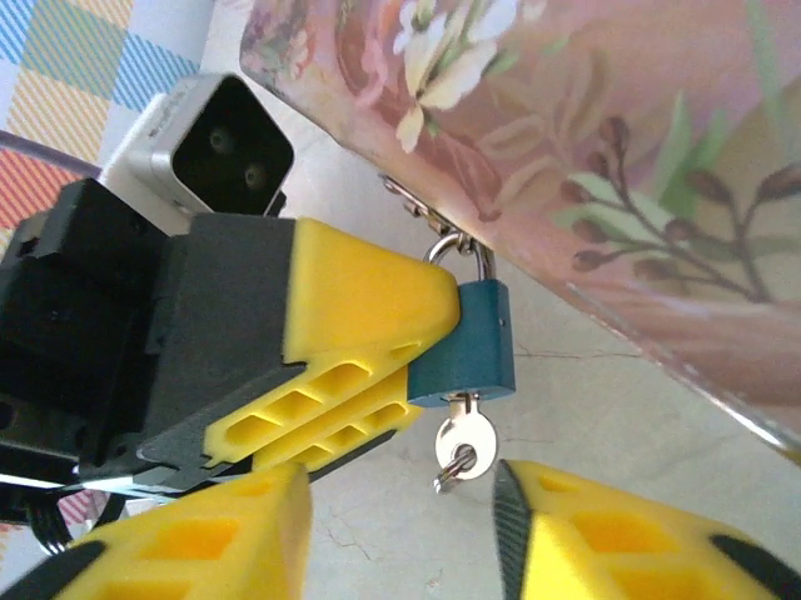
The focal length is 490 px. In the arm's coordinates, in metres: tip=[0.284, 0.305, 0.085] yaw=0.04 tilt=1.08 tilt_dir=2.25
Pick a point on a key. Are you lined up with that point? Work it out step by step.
Key: pixel (466, 440)
Where the gripper would land if lowered vertically: (473, 483)
Gap right in the image ≈ -0.001 m
Gap up in the image ≈ 0.009 m
Image right, in the arm's axes = (cos(yaw), sin(yaw)) = (cos(0.04), sin(0.04)) = (0.999, 0.040)
Image up, in the arm's axes = (-sin(yaw), cos(yaw)) = (-0.040, 0.999)
Move = gap right × image right + gap up × image up = -0.001 × (0.999, 0.040) + 0.009 × (-0.040, 0.999) = (-0.001, 0.009) m
New position = tip + move = (0.284, 0.305) + (-0.001, 0.009) = (0.283, 0.314) m
Distance to move = √((-0.001)² + 0.009²) = 0.009 m
Lined up (within 0.02 m)? 0.009 < 0.02, so yes
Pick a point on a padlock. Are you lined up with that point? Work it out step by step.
Padlock: pixel (473, 335)
Where the gripper would land if lowered vertically: (473, 483)
Gap right in the image ≈ 0.006 m
Gap up in the image ≈ 0.031 m
Image right, in the arm's axes = (cos(yaw), sin(yaw)) = (cos(0.04), sin(0.04)) = (0.999, 0.040)
Image up, in the arm's axes = (-sin(yaw), cos(yaw)) = (-0.040, 0.999)
Move = gap right × image right + gap up × image up = 0.006 × (0.999, 0.040) + 0.031 × (-0.040, 0.999) = (0.005, 0.031) m
New position = tip + move = (0.284, 0.305) + (0.005, 0.031) = (0.289, 0.336) m
Distance to move = √(0.005² + 0.031²) = 0.031 m
Lined up (within 0.02 m)? 0.031 ≥ 0.02, so no
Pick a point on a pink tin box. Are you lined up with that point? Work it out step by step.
Pink tin box: pixel (602, 150)
Where the gripper would land if lowered vertically: (473, 483)
Gap right in the image ≈ 0.052 m
Gap up in the image ≈ 0.041 m
Image right, in the arm's axes = (cos(yaw), sin(yaw)) = (cos(0.04), sin(0.04)) = (0.999, 0.040)
Image up, in the arm's axes = (-sin(yaw), cos(yaw)) = (-0.040, 0.999)
Move = gap right × image right + gap up × image up = 0.052 × (0.999, 0.040) + 0.041 × (-0.040, 0.999) = (0.050, 0.043) m
New position = tip + move = (0.284, 0.305) + (0.050, 0.043) = (0.334, 0.348) m
Distance to move = √(0.050² + 0.043²) = 0.066 m
Lined up (within 0.02 m)? 0.066 ≥ 0.02, so no
